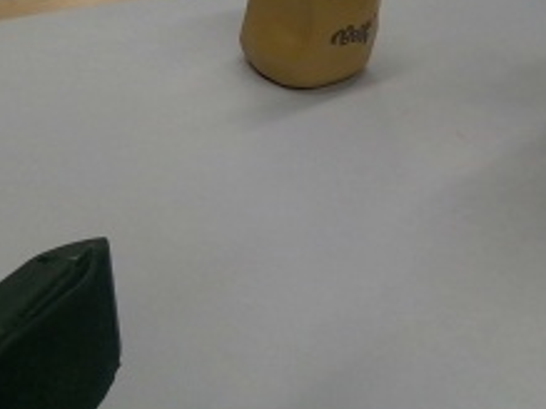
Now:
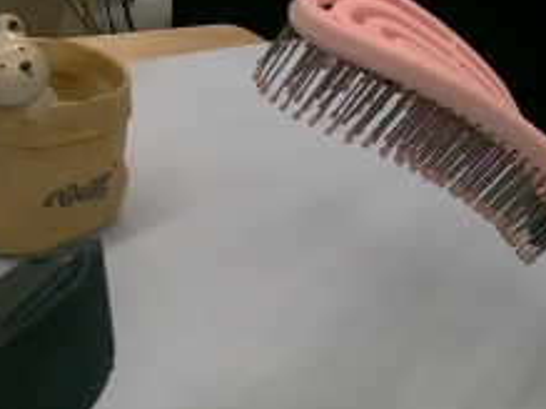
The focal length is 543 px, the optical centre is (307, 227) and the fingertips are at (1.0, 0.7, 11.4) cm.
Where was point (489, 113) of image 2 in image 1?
out of view
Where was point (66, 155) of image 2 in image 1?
out of view
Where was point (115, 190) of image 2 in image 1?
[370, 40]
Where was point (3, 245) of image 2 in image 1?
[297, 78]
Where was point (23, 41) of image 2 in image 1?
out of view
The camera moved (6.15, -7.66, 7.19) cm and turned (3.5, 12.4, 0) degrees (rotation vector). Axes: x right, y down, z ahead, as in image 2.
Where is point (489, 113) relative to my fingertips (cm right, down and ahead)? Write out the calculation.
Match in image 1: out of view, so can't triangulate
Depth by eye ≈ 12.7 cm
Right of the camera = (x − centre x) × depth ÷ focal length = (489 − 307) × 12.7 ÷ 543 = 4.3 cm
Down from the camera = (y − centre y) × depth ÷ focal length = (113 − 227) × 12.7 ÷ 543 = -2.7 cm
Offset = (right, down, depth) − fingertips = (4.3, -2.7, 12.7) − (1.0, 0.7, 11.4) = (3.3, -3.4, 1.3) cm
Between the fingers? no
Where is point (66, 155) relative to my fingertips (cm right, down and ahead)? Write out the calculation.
Match in image 1: out of view, so can't triangulate
Depth by eye ≈ 23.1 cm
Right of the camera = (x − centre x) × depth ÷ focal length = (66 − 307) × 23.1 ÷ 543 = -10.3 cm
Down from the camera = (y − centre y) × depth ÷ focal length = (155 − 227) × 23.1 ÷ 543 = -3.1 cm
Offset = (right, down, depth) − fingertips = (-10.3, -3.1, 23.1) − (1.0, 0.7, 11.4) = (-11.3, -3.8, 11.7) cm
Between the fingers? no
